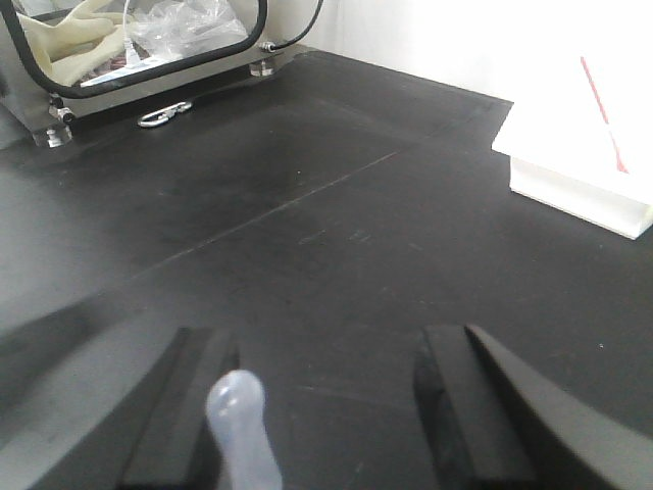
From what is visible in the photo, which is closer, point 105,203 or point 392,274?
point 392,274

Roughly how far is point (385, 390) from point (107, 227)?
353mm

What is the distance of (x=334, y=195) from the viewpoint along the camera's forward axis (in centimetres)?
55.8

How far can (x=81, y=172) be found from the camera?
0.649m

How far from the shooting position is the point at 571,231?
0.473 metres

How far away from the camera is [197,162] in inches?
25.49

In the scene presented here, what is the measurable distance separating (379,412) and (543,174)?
0.924 feet

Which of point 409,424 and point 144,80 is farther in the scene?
point 144,80

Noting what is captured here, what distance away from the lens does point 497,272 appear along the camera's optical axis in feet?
1.424

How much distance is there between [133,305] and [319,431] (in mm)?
205

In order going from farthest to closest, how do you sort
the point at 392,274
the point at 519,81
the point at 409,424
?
the point at 519,81
the point at 392,274
the point at 409,424

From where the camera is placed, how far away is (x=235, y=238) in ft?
1.649

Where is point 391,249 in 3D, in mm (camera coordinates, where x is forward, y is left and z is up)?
(470, -60, -19)

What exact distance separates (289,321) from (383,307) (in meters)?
0.076

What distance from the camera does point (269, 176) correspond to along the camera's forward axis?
606 millimetres

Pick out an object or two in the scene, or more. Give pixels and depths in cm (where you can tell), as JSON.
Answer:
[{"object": "red dropper", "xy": [604, 114], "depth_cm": 51.6}, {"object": "transparent chemical", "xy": [243, 430]}, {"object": "framed clear box", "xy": [144, 42]}]

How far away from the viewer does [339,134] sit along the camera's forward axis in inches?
27.13

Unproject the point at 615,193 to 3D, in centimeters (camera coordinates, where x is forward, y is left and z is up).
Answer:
(42.1, -23.9, 3.0)
